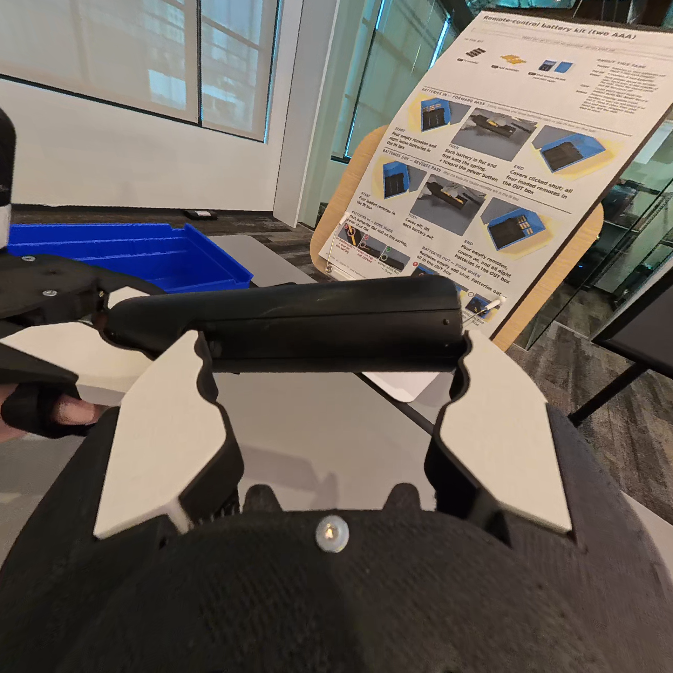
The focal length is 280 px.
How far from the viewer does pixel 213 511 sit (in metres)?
0.070

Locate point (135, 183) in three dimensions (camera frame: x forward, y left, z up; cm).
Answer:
(236.7, 168.5, 127.9)

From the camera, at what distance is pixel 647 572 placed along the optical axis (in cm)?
4.9

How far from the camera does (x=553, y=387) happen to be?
82.24 inches

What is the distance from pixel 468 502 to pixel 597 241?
20.605 feet

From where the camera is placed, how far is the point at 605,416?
1.961 metres

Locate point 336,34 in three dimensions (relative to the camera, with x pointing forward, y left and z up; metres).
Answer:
(2.678, 0.002, 2.864)

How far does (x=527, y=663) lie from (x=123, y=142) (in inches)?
122.84

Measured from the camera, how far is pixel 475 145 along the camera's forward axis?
0.361 metres

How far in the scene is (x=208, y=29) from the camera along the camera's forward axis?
2.254 m

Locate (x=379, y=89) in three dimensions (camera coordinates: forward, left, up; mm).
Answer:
(3830, -582, 3349)

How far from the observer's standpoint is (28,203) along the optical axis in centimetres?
197.9

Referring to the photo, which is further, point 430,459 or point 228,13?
point 228,13

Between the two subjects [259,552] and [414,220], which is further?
[414,220]

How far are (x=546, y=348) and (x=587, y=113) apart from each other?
112.64 inches

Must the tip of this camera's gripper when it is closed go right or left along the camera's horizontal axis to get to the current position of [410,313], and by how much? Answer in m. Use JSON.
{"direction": "right", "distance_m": 0.031}

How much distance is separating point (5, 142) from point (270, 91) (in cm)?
361.4

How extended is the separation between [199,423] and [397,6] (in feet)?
16.960

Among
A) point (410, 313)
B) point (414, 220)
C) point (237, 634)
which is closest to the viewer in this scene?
point (237, 634)

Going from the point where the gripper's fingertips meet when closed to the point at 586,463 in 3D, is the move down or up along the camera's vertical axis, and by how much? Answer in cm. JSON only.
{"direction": "down", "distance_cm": 3.6}

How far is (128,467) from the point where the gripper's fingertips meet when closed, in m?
0.100

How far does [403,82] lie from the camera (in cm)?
406.8

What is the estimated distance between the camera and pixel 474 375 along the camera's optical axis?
0.092 metres

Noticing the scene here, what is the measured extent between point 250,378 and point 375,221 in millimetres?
298

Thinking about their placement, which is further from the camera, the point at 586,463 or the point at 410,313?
the point at 410,313

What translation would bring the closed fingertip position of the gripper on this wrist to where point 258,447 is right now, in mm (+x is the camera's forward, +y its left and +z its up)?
(185, 89, -136)

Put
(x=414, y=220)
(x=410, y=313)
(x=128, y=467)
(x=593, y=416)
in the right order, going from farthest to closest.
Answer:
(x=593, y=416)
(x=414, y=220)
(x=410, y=313)
(x=128, y=467)
